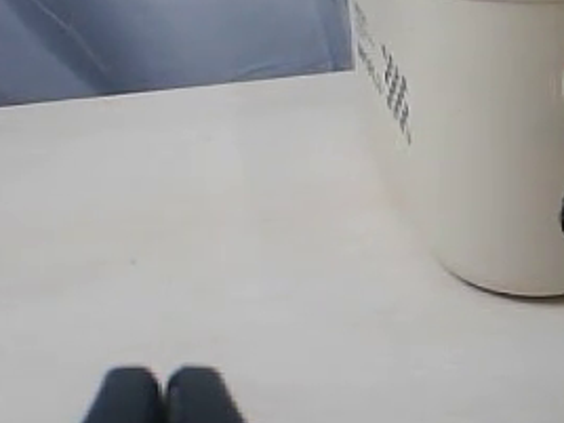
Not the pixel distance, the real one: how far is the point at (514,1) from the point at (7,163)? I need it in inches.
13.7 in
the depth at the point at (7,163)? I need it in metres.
0.623 m
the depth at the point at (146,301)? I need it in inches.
19.1 in
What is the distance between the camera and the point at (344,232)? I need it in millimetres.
530 mm
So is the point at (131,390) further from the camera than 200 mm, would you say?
No
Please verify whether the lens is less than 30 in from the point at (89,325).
Yes
